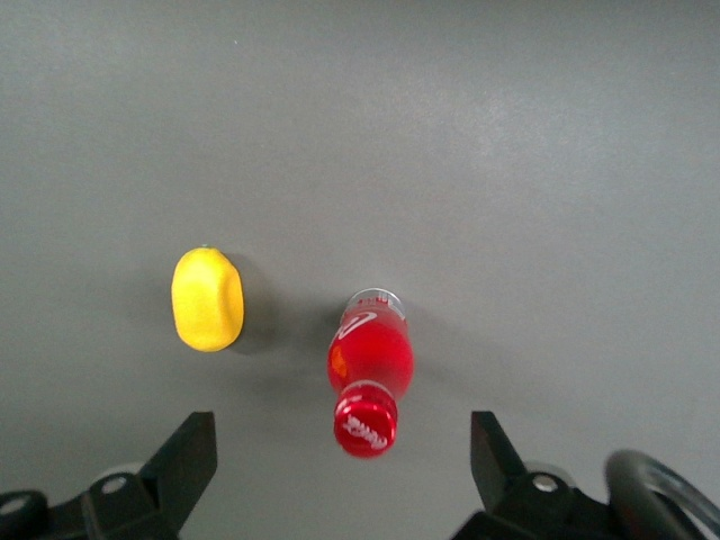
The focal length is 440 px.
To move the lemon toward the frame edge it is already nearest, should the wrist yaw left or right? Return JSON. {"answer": "right"}
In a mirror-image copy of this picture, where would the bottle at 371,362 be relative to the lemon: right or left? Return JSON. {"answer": "left"}
